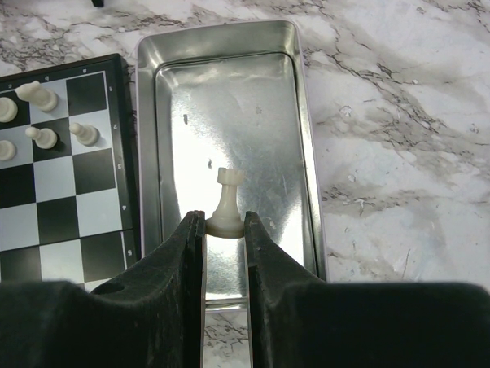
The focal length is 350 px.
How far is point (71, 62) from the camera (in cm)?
30.4
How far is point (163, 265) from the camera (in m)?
0.088
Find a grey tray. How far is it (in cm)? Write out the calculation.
Pixel: (223, 111)
Edges: (139, 159), (311, 149)
Span in pixels = √((311 − 139)² + (159 − 149)²) = 172 px
True span ≈ 13.5 cm
Depth = focal length × true span / span in pixels = 350 × 13.5 / 172 = 27.5 cm
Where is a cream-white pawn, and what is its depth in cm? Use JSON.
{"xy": [2, 148], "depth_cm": 26.9}
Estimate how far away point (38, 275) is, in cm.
25.9
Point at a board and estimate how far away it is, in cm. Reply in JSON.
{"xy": [27, 217], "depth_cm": 26.6}
